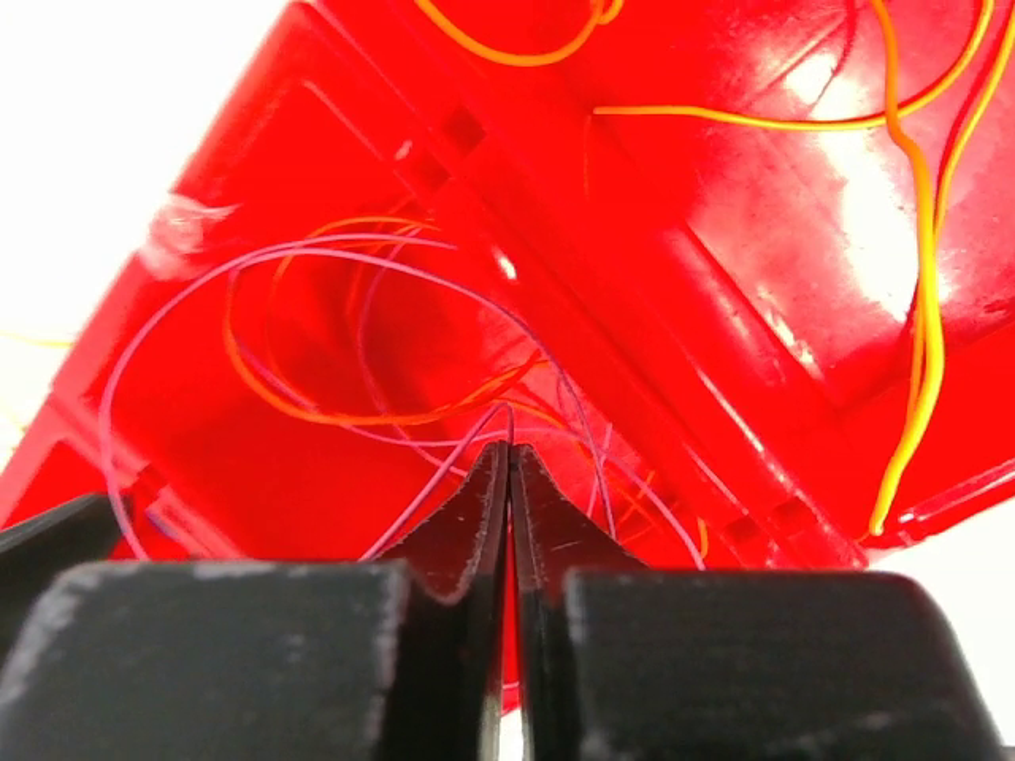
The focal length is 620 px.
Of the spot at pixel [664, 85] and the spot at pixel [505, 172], the spot at pixel [664, 85] is lower.
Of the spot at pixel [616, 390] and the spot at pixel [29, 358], the spot at pixel [29, 358] is lower.
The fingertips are 2 inches off the table.
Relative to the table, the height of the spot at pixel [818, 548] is 3 inches.
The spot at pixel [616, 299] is 3 inches above the table.
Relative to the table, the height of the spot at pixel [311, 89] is 3 inches.
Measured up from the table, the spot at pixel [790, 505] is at 3 inches.
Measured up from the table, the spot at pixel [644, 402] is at 3 inches.
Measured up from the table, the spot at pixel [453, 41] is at 3 inches.
